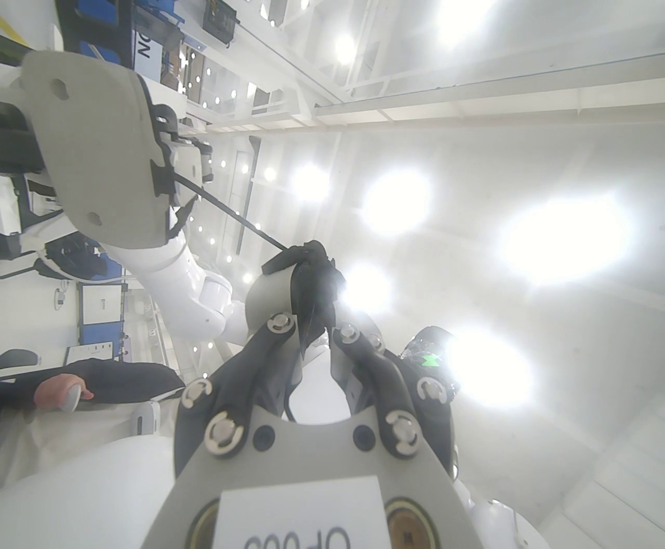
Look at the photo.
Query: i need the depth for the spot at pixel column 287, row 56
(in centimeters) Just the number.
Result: 482.7
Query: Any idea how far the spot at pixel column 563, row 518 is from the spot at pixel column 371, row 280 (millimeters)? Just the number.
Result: 4725
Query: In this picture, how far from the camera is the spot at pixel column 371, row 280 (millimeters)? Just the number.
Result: 4882
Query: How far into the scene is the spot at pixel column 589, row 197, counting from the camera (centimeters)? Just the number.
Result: 320.9
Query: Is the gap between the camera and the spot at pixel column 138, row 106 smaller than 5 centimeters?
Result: No.
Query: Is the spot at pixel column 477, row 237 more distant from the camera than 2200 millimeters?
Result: Yes.
